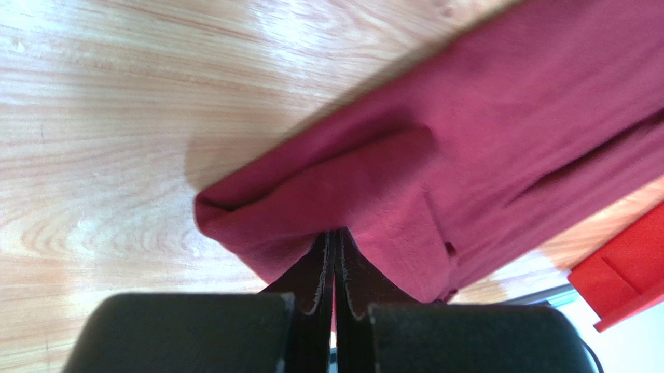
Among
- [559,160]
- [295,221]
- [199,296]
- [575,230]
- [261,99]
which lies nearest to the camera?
[199,296]

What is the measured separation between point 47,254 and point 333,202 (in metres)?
0.096

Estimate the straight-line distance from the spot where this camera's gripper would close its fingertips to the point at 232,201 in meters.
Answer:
0.049

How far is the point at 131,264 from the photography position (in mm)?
127

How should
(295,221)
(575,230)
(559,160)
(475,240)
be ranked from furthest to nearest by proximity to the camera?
(575,230), (475,240), (559,160), (295,221)

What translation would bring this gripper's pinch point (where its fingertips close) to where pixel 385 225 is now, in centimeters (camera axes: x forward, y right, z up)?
(0.9, 2.4, 0.2)

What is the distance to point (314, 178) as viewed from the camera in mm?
122

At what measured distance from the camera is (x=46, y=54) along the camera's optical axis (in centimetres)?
7.2

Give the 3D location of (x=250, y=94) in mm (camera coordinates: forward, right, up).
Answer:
(97, -25, 28)

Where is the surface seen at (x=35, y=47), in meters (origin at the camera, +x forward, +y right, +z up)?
(0.070, -0.064, 0.030)

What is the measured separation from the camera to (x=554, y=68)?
132 mm

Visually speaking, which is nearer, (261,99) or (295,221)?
(261,99)

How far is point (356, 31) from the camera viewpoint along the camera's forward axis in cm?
9.6

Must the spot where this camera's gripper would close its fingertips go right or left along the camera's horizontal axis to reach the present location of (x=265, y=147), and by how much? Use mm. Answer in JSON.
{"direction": "left", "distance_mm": 23}

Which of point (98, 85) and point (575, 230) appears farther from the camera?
point (575, 230)

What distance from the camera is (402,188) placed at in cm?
13.4

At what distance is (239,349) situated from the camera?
30 millimetres

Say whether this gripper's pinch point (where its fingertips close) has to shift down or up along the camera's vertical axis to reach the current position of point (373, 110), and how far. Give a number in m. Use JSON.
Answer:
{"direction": "up", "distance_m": 0.046}

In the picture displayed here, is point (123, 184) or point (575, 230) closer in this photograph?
point (123, 184)

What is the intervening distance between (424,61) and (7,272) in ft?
0.502

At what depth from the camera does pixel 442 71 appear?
0.370 feet

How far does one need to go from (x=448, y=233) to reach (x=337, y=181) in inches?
4.34

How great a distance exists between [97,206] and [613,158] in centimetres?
27.0

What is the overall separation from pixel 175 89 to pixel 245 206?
0.048 meters

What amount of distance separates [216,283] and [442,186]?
0.388 feet

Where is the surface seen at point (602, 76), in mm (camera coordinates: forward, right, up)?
(148, 118, 50)

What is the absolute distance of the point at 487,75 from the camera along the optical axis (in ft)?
0.396
